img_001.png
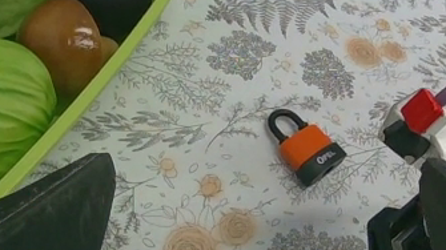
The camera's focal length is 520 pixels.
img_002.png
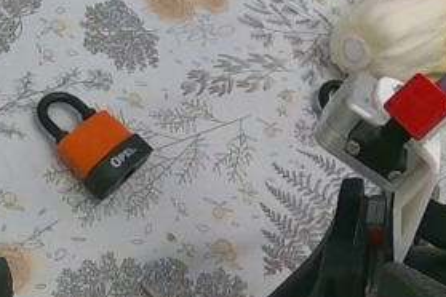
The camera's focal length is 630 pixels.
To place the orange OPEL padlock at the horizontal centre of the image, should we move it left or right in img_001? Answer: left
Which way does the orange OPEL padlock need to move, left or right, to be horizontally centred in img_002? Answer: right
